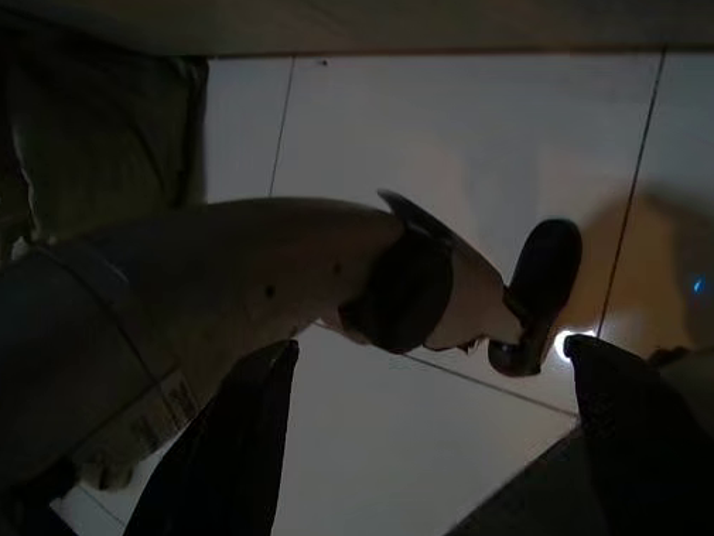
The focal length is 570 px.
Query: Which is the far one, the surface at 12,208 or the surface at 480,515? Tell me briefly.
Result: Probably the surface at 12,208.
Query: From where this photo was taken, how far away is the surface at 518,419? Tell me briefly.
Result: 68.3cm, roughly.
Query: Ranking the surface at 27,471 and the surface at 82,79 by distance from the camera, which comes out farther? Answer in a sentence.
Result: I'd go with the surface at 82,79.
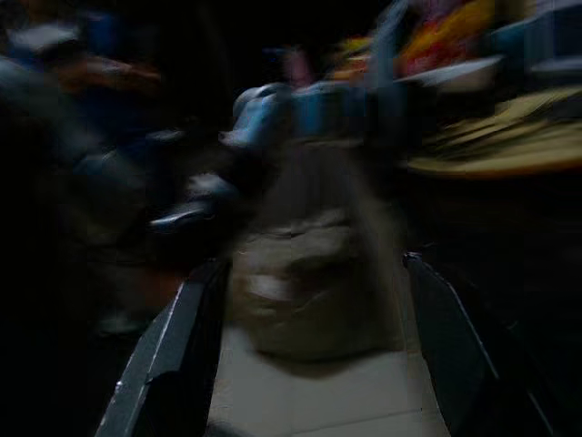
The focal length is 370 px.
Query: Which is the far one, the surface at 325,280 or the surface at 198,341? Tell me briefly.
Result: Probably the surface at 325,280.
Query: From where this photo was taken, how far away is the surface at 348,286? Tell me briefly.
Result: 92.7cm, roughly.
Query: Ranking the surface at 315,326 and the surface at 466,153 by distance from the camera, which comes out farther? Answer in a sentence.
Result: I'd go with the surface at 315,326.
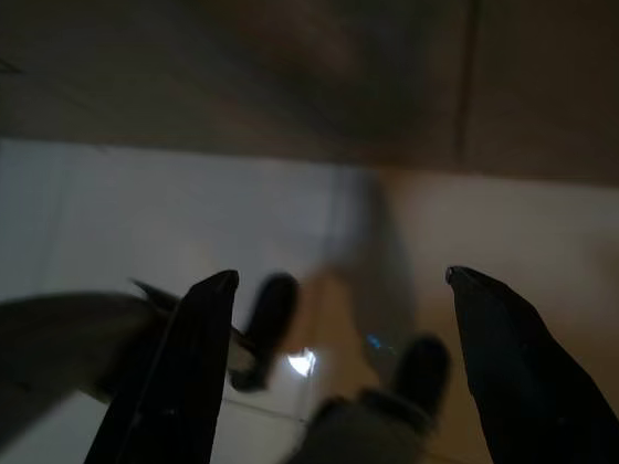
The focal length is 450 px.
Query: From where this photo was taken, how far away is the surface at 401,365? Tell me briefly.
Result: 64.2cm, roughly.
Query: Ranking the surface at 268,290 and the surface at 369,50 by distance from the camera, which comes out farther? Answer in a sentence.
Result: I'd go with the surface at 268,290.
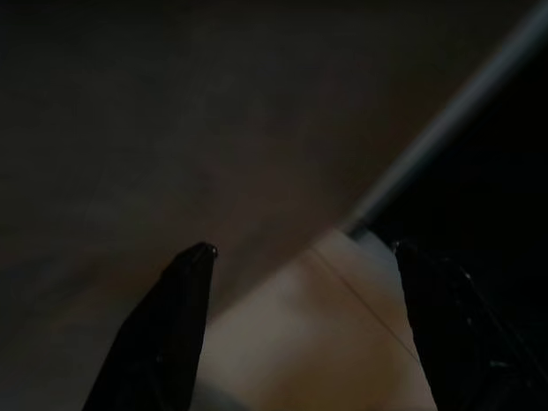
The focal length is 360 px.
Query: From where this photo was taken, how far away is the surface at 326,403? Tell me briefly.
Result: 79.1cm, roughly.
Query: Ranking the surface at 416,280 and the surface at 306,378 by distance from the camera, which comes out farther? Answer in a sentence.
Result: I'd go with the surface at 306,378.
